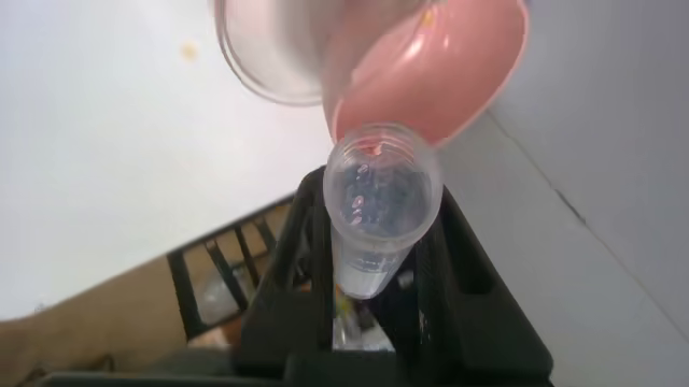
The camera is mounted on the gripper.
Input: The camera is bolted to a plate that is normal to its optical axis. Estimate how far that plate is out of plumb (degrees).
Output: 25
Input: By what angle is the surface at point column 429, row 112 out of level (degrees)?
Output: 73
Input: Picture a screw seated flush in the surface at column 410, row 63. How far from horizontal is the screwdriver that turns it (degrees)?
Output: 68
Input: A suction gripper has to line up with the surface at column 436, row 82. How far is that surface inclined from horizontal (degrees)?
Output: 58
